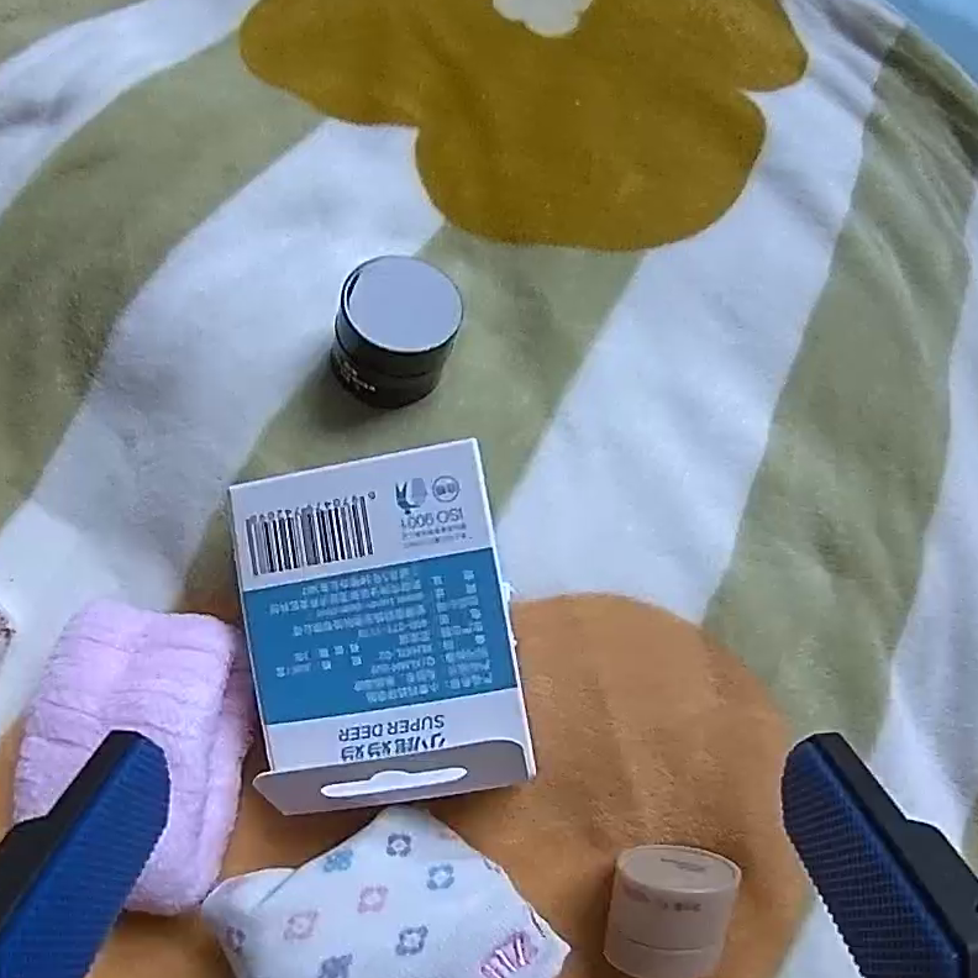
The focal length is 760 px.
Question: How far should the jaws open to grab the box at <376, 604>? In millimetres, please. Format: JSON
Answer: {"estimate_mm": 62}

Question: Which of the box at <376, 604> or the green-and-white striped blanket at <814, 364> is the shorter distance from the camera? Format: JSON
Answer: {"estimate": "box"}

Question: What distance is there between the green-and-white striped blanket at <814, 364> and the box at <376, 604>? In millimetres, please. Format: JSON
Answer: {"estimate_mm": 170}

